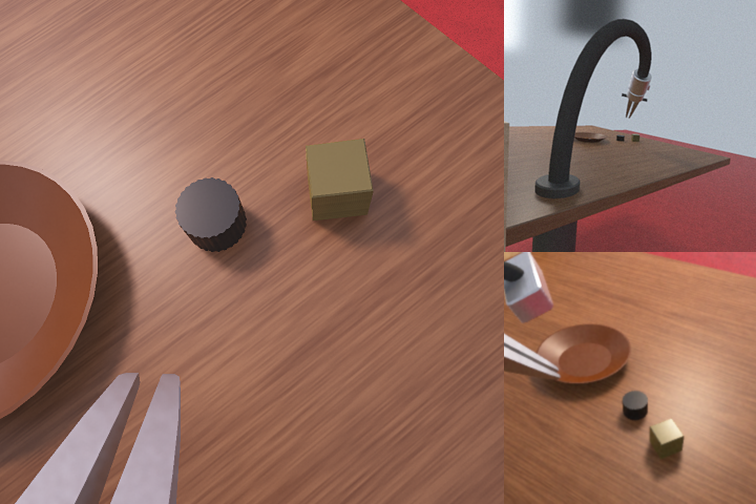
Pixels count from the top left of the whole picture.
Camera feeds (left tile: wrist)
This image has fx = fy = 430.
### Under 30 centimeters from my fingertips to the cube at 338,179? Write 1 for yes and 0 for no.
1

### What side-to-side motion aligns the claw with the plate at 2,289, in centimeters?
I'd say 14.2 centimeters to the left.

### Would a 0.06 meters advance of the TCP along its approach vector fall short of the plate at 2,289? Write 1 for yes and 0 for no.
1

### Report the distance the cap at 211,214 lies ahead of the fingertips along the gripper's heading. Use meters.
Approx. 0.142 meters.

